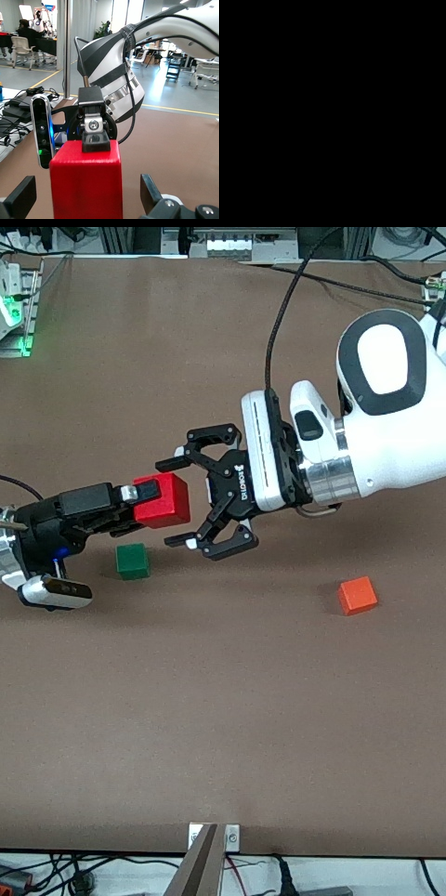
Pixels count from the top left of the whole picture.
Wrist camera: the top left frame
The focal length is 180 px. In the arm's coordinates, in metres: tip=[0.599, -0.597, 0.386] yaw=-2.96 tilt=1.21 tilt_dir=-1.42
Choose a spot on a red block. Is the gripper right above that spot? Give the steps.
Red block: at (86, 180)
Where the gripper would land: (88, 178)
Gap right in the picture ≈ -0.002 m
Gap up in the picture ≈ -0.019 m
Picture right, in the arm's axes = (cos(yaw), sin(yaw)) = (cos(-2.96), sin(-2.96)) = (-0.984, -0.181)
Picture up, in the arm's axes = (-sin(yaw), cos(yaw)) = (0.181, -0.984)
Move = gap right × picture right + gap up × picture up = -0.002 × (-0.984, -0.181) + (-0.019) × (0.181, -0.984) = (-0.001, 0.019) m
New position = tip + move = (0.599, -0.597) + (-0.001, 0.019) = (0.598, -0.578) m
Length of the move = √((-0.001)² + 0.019²) = 0.019 m
Lined up (within 0.02 m)? 0.019 < 0.02, so yes
